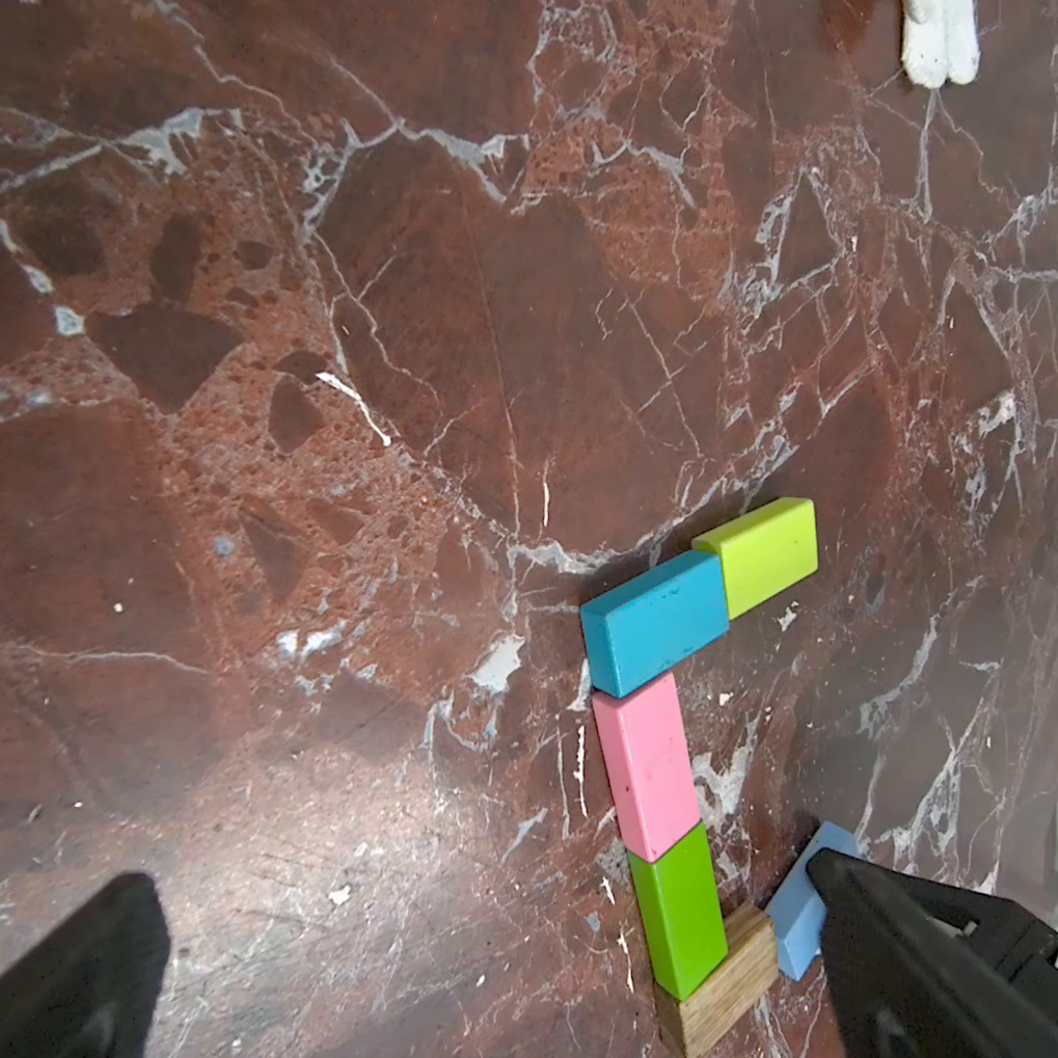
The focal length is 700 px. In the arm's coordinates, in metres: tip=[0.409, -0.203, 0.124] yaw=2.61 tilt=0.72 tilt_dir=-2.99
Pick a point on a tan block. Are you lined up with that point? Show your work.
Tan block: pixel (714, 993)
Going straight down, the gripper lands at: (261, 700)
Error right in the picture ≈ 0.175 m
Error up in the picture ≈ -0.138 m
Picture right, in the arm's axes = (cos(yaw), sin(yaw)) = (cos(2.61), sin(2.61)) = (-0.862, 0.507)
Picture up, in the arm's axes = (-sin(yaw), cos(yaw)) = (-0.507, -0.862)
Move = error right × picture right + error up × picture up = 0.175 × (-0.862, 0.507) + (-0.138) × (-0.507, -0.862) = (-0.081, 0.208) m
New position = tip + move = (0.409, -0.203) + (-0.081, 0.208) = (0.328, 0.005) m
Length of the move = √((-0.081)² + 0.208²) = 0.223 m
Lined up (within 0.02 m)? 0.223 ≥ 0.02, so no
